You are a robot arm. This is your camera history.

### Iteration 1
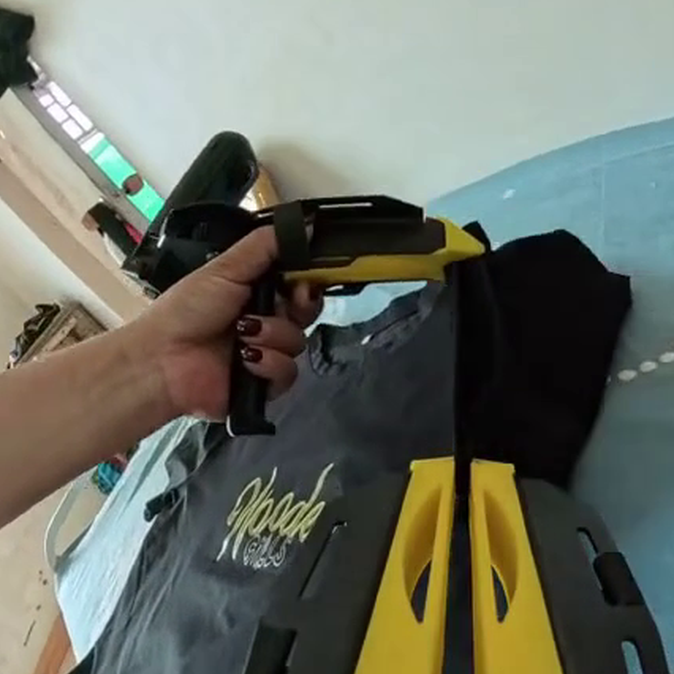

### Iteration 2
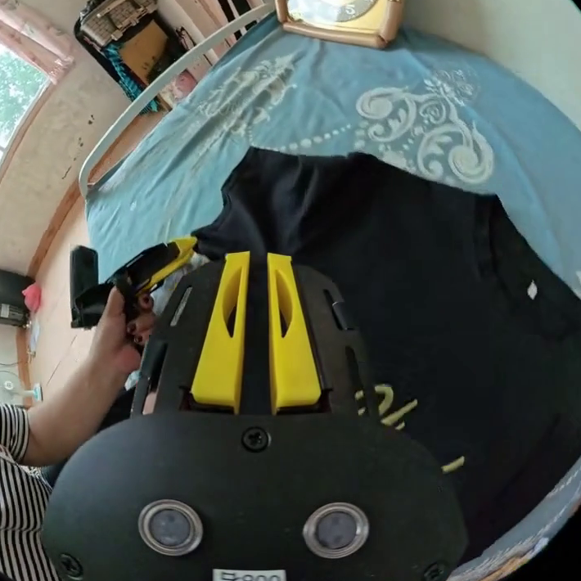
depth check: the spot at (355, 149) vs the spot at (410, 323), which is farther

spot at (355, 149)

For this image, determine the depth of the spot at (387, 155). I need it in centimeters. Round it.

30

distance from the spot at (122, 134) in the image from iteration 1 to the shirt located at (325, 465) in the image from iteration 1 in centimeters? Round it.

137

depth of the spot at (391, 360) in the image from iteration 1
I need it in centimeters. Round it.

48

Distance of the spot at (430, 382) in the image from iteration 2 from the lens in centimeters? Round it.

24

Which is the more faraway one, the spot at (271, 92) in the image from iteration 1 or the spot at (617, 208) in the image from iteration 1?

spot at (271, 92) in the image from iteration 1

